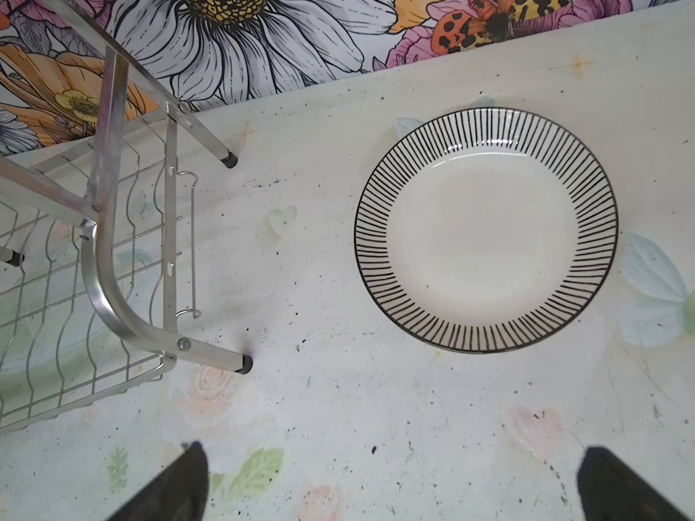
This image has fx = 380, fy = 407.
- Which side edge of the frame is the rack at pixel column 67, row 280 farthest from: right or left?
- right
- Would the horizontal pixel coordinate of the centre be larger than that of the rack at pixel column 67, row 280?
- yes
